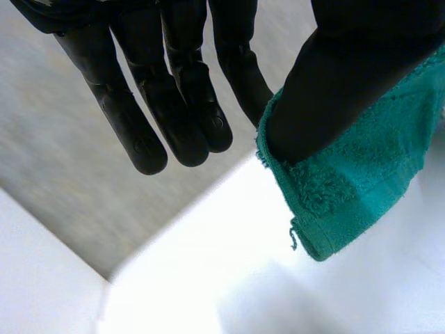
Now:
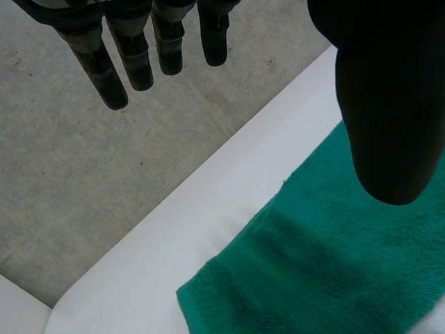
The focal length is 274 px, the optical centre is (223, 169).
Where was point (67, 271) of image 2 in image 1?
[121, 249]
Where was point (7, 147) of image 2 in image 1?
[80, 135]
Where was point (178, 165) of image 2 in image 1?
[224, 159]
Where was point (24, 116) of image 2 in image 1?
[95, 108]
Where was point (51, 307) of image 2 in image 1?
[106, 280]
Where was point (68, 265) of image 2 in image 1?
[122, 244]
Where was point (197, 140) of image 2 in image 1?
[242, 138]
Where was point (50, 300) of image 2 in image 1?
[105, 274]
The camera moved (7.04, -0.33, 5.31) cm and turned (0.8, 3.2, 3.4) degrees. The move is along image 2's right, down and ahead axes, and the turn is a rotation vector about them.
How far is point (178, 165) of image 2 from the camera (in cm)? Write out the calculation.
Same point in image 1: (224, 159)
Lens distortion: small
Corrected for the turn = (224, 159) rotated by (-0.8, -3.2, -3.4) degrees = (208, 163)
Disparity in x = 208 − 178 = 30 px
Pixels from centre = 208 − 223 = -15 px
Depth = (focal length × move right − pixels from centre × move ahead) ÷ disparity = (274 × 7.04 − (-15) × 5.31) ÷ 30 = (1928.96 − (-79.65)) ÷ 30 = 2008.61 ÷ 30 = 67.0 cm
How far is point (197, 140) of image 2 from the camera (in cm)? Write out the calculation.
Same point in image 1: (242, 138)
Lens distortion: small
Corrected for the turn = (242, 138) rotated by (-0.8, -3.2, -3.4) degrees = (225, 141)
Disparity in x = 225 − 197 = 28 px
Pixels from centre = 225 − 223 = 2 px
Depth = (focal length × move right − pixels from centre × move ahead) ÷ disparity = (274 × 7.04 − 2 × 5.31) ÷ 28 = (1928.96 − 10.62) ÷ 28 = 1918.34 ÷ 28 = 68.5 cm
